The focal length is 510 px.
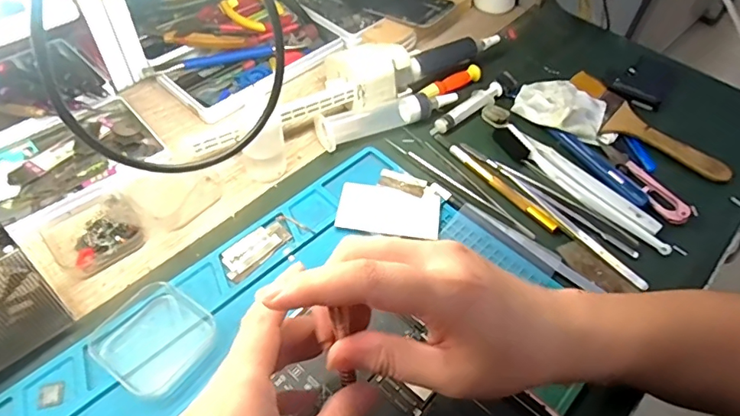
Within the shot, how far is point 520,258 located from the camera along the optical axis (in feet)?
1.267

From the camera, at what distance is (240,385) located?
216mm

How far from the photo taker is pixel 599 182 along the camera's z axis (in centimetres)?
43.2

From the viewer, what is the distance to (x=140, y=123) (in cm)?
45.5

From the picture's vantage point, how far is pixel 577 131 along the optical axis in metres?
0.465

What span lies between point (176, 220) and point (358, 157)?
158 millimetres

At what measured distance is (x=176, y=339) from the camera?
33.2 cm

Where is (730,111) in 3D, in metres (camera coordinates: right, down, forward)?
(0.357, -0.096, 0.502)

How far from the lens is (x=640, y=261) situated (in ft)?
1.272

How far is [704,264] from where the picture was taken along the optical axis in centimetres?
39.7

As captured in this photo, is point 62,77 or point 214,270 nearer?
point 214,270

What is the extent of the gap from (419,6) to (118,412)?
1.634 feet

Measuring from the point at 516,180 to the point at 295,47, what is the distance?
26.7 centimetres

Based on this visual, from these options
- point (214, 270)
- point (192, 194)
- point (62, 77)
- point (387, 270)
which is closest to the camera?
point (387, 270)

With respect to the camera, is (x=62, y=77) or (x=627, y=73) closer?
(x=62, y=77)

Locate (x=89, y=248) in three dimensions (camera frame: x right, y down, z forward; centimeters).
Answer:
(-20.5, 3.0, 37.0)

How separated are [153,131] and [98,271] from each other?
13.9 cm

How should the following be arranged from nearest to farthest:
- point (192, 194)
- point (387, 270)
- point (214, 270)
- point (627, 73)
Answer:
point (387, 270) → point (214, 270) → point (192, 194) → point (627, 73)

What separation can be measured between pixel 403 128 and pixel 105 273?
0.272 meters

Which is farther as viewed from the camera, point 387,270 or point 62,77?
point 62,77

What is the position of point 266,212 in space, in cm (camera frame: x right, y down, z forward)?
(-8.3, 0.3, 40.6)

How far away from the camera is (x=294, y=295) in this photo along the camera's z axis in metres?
0.215

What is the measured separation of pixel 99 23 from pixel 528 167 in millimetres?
392
